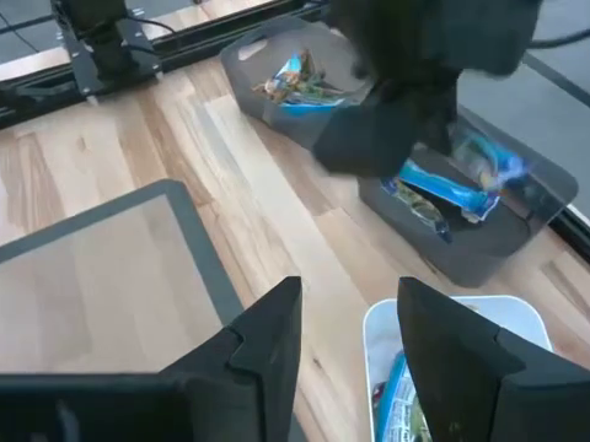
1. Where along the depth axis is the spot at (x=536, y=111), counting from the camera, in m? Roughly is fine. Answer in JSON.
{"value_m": 1.79}
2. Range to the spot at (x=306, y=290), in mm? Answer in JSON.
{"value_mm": 419}
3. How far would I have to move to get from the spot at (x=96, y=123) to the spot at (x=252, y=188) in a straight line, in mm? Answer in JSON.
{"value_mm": 280}
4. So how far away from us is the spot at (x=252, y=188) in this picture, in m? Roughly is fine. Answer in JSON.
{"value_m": 0.51}
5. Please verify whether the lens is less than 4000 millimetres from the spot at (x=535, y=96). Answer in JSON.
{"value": true}
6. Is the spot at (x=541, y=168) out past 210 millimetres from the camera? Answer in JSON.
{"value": true}
